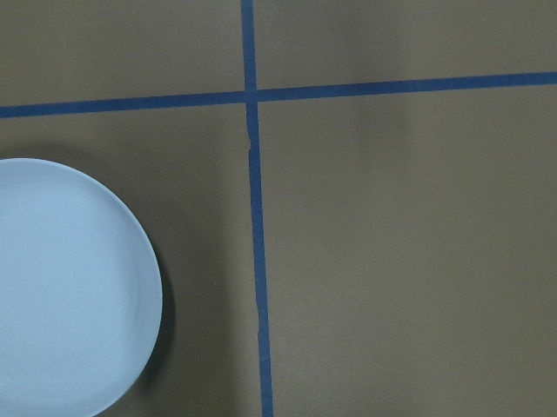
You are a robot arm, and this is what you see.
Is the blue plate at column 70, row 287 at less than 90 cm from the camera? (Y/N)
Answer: Y
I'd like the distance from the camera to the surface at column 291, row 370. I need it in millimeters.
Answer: 356 mm
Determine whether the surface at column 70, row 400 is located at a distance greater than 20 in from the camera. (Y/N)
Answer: N
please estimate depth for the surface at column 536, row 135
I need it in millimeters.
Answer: 335 mm
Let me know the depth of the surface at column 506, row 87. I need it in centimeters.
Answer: 33.3 cm
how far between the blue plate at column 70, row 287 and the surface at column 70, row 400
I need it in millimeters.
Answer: 100 mm
